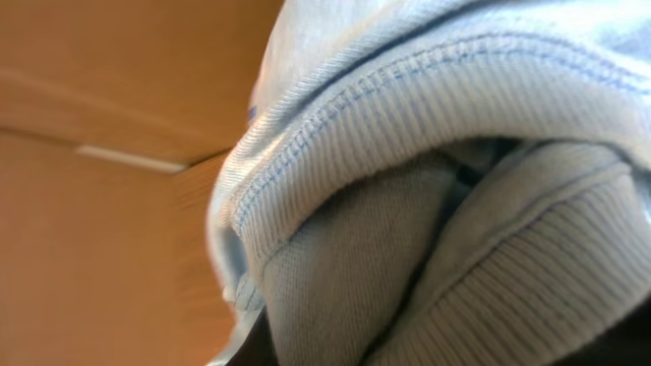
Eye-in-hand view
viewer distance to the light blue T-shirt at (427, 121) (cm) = 6
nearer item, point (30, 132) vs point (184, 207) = point (30, 132)
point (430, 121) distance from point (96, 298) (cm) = 44
